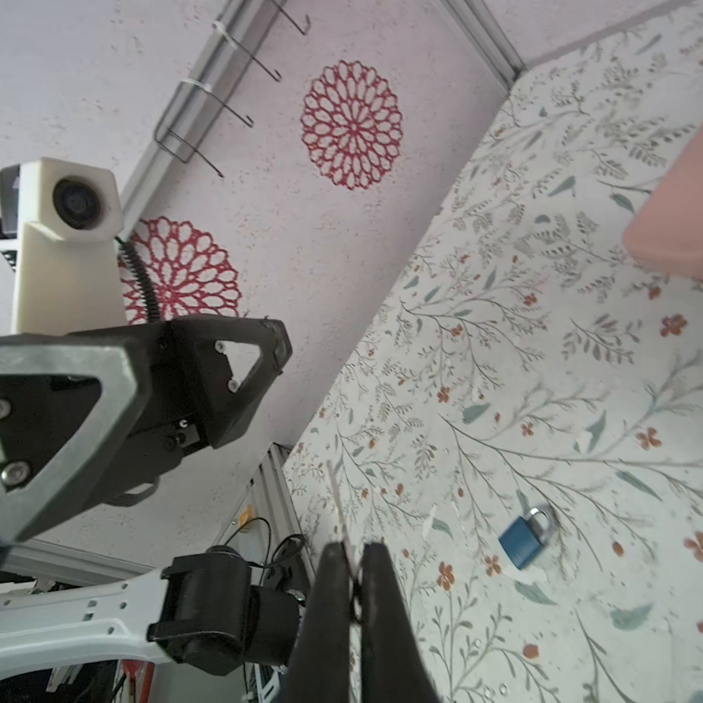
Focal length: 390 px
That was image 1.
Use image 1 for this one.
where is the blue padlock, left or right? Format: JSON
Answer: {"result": "right"}
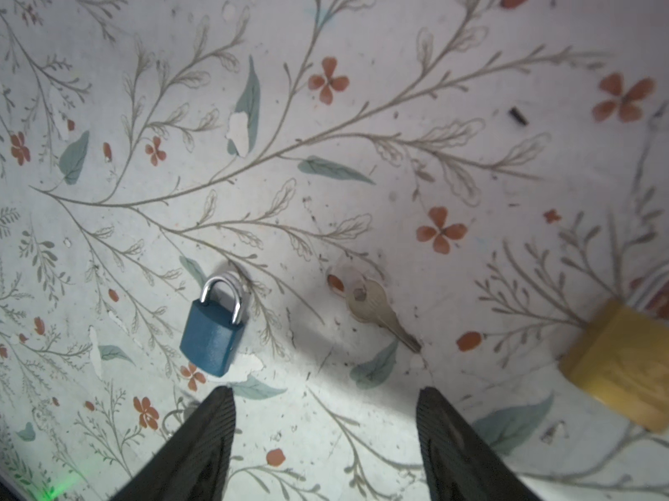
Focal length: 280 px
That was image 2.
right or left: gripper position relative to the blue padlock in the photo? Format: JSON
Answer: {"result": "right"}
